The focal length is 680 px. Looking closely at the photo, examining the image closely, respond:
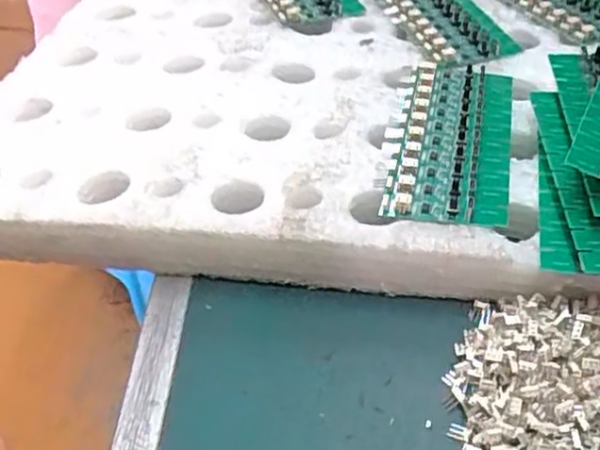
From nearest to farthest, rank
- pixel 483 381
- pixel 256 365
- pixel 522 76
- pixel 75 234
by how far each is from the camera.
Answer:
pixel 483 381 < pixel 256 365 < pixel 75 234 < pixel 522 76

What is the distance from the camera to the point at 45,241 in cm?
36.6

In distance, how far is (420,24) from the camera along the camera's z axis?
1.516 feet

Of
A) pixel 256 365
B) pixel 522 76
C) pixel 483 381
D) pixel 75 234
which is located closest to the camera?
pixel 483 381

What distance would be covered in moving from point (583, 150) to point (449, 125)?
9.3 centimetres

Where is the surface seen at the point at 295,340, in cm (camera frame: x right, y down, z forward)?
(-0.1, 5.5, 32.5)

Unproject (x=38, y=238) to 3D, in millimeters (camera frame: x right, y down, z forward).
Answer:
(-126, 8, 365)

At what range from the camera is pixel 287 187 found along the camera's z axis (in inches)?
14.03

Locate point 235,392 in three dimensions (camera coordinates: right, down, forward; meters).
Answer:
(-0.028, 0.076, 0.310)

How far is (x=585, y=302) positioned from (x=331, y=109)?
183mm

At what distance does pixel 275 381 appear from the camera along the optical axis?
30.8 centimetres

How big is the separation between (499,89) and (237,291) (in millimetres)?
200

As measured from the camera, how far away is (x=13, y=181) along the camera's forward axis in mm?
385

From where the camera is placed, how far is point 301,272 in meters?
0.341

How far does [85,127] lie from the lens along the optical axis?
0.421 metres

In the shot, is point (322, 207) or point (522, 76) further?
point (522, 76)

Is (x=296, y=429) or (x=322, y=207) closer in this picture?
(x=296, y=429)

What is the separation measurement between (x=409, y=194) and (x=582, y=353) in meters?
0.113

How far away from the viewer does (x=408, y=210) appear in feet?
1.083

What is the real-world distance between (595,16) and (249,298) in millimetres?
314

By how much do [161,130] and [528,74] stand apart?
0.737 ft

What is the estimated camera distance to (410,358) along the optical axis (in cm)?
30.7
